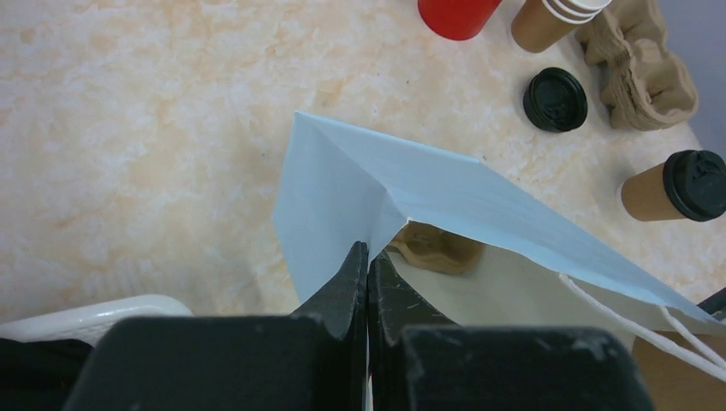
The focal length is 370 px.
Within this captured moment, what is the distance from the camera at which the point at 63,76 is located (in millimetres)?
407

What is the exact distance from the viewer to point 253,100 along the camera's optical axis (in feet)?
1.471

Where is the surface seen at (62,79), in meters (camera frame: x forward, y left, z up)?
(0.407, 0.341, 0.141)

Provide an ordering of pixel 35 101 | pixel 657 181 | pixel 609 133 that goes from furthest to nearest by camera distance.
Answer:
1. pixel 609 133
2. pixel 657 181
3. pixel 35 101

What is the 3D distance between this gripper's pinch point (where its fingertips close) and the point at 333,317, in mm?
72

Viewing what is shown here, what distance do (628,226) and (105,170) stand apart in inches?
26.46

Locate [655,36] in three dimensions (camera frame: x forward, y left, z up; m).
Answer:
(0.528, -0.413, 0.244)

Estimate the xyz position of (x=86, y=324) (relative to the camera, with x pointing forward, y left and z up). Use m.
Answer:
(0.277, 0.215, -0.090)

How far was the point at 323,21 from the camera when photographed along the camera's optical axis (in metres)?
0.493

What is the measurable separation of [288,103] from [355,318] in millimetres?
421

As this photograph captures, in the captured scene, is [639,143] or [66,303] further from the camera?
[639,143]

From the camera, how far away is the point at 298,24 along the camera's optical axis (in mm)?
484

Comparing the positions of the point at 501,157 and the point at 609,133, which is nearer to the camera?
the point at 501,157

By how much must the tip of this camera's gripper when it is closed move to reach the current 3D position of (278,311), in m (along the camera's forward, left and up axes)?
(0.251, 0.098, -0.095)

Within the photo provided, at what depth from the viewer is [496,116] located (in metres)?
0.518

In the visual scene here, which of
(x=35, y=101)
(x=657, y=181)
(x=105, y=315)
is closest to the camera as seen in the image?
(x=105, y=315)

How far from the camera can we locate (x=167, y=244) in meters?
0.392

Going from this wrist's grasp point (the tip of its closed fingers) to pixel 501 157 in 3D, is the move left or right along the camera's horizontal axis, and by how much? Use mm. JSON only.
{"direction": "right", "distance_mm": 180}

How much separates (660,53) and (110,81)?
723 millimetres

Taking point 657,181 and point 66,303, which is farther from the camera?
point 657,181

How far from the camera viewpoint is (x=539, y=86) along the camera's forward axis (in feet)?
1.714

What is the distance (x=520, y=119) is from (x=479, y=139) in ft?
0.257

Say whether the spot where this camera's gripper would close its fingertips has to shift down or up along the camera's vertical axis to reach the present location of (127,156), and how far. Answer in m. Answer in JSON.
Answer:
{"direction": "up", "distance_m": 0.074}

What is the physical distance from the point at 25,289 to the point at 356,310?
0.432m

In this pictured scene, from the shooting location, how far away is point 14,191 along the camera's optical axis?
373 millimetres

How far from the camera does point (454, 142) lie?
49.4cm

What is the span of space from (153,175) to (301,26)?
265mm
